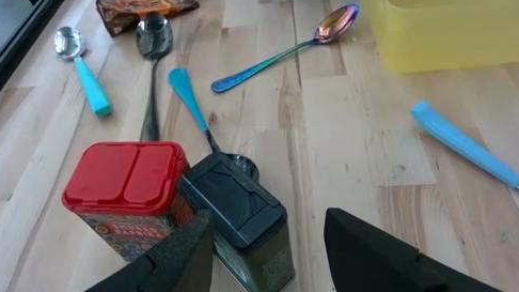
### Scanning the camera image from right to left, does the red plastic lid show up later than the gripper?
yes

### If the red plastic lid were reflected across the gripper in the camera view, which side of the gripper would it end up on, right or left?
right

